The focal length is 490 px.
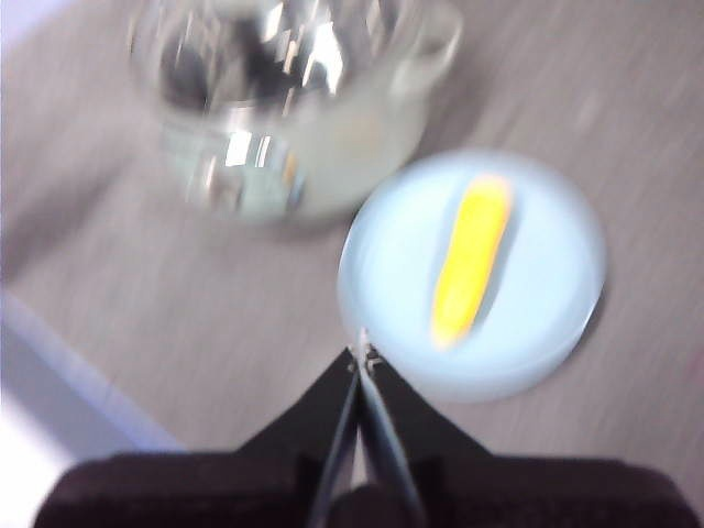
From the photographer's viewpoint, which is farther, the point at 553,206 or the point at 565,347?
the point at 553,206

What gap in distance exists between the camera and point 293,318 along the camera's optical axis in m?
0.416

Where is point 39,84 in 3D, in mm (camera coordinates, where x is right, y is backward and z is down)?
(-431, -665, -239)

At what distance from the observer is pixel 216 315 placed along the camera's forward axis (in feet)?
1.410

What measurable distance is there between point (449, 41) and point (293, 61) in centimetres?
18.0

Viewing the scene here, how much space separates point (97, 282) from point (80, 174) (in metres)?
0.158

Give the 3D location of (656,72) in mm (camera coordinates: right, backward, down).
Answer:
(294, -496, -190)

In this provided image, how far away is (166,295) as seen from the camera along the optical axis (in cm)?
45.0

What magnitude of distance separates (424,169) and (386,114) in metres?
0.075

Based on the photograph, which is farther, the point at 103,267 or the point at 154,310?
the point at 103,267

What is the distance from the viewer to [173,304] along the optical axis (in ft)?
1.454

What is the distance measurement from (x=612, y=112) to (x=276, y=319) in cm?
37.2

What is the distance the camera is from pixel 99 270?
1.567ft

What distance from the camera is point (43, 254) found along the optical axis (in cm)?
50.0

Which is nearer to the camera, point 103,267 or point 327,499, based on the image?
point 327,499

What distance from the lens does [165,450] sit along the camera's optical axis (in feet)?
1.228

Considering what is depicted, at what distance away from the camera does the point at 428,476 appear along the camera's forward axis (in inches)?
2.55

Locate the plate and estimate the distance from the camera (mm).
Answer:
(551,320), 373 mm
